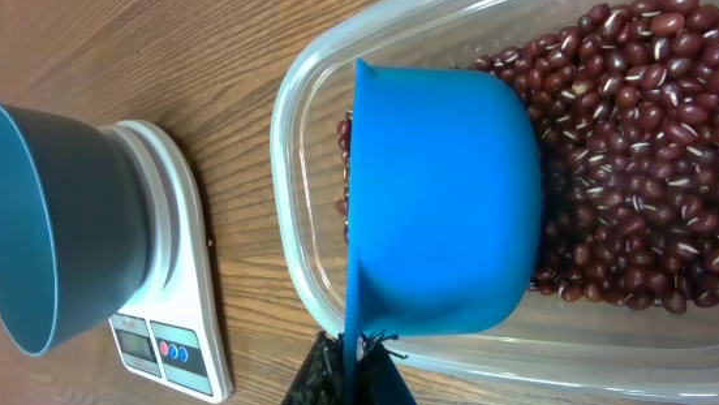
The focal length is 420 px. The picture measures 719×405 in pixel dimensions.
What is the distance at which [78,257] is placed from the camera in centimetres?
23.7

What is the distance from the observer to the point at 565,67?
0.133m

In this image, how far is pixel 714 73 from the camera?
0.344ft

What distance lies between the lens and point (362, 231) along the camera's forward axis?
9.7cm

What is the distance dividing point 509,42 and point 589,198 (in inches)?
2.32

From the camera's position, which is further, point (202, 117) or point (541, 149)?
point (202, 117)

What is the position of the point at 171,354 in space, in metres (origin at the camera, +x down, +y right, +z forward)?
(0.122, -0.150, 0.334)

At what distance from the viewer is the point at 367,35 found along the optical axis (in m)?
0.134

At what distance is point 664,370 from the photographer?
10.1 cm

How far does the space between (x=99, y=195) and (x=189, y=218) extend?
59 mm

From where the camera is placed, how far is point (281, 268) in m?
0.274

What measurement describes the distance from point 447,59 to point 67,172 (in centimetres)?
22.0

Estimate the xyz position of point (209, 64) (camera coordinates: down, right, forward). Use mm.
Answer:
(-96, -105, 295)

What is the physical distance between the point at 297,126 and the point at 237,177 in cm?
14.4

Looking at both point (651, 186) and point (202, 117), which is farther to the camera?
point (202, 117)

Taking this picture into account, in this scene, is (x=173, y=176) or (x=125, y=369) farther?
(x=125, y=369)

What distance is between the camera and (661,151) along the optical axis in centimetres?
11.6

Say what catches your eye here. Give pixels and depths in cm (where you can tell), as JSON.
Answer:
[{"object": "small blue scoop", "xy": [448, 197], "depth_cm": 10.0}, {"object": "beans", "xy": [662, 145], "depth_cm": 11.6}, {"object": "clear tub", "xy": [287, 145]}, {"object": "bowl", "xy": [77, 197], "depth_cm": 24.1}]
